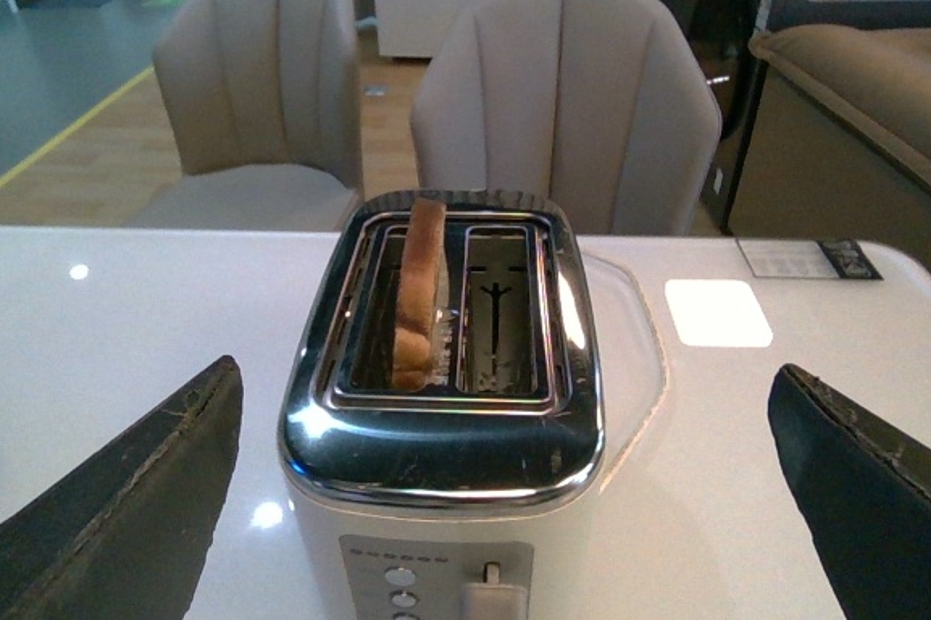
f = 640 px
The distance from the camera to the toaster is 0.275 meters.
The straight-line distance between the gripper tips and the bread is 0.223 meters.
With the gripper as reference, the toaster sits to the left.
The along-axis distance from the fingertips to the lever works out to 0.097 meters.
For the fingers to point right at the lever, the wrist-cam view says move down.
